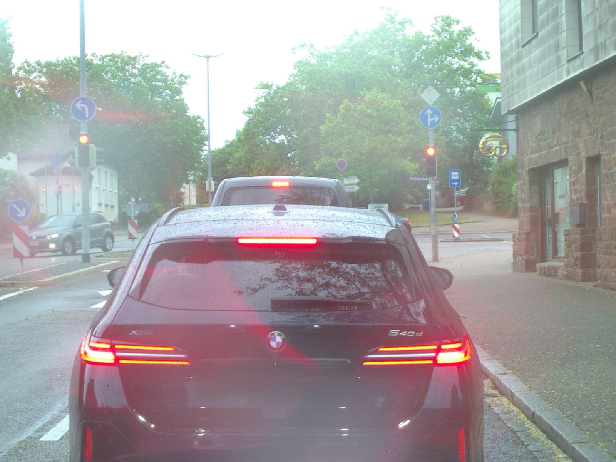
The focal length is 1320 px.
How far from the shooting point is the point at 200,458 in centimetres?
530

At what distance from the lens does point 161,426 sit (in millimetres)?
5361

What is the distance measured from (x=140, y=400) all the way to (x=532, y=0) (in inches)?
828

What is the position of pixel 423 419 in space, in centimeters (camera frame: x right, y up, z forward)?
(47, -77, 538)

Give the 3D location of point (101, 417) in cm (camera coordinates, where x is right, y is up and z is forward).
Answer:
(-83, -75, 536)

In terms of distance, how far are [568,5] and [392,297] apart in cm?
1767

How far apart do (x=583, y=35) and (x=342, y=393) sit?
17.1 m

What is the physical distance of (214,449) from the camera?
5.26 m

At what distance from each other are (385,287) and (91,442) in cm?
133

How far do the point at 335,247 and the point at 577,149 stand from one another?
18.1 meters

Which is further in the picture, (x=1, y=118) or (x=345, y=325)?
(x=1, y=118)

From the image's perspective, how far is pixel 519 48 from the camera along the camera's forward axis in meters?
26.4

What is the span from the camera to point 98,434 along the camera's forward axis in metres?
5.28

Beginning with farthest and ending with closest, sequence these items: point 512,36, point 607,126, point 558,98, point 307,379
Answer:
point 512,36 > point 558,98 > point 607,126 > point 307,379

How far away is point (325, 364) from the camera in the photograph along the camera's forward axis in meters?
5.31

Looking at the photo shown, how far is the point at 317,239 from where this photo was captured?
5.34 m

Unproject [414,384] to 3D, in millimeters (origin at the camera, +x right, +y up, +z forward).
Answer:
(430, -617, 5336)

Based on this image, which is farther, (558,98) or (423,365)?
(558,98)

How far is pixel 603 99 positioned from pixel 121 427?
54.8 feet

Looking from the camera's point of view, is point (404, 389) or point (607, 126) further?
point (607, 126)

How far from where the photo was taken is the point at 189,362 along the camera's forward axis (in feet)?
17.6

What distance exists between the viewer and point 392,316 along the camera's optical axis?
17.4ft

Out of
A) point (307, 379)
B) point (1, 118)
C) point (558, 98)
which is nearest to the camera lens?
point (307, 379)
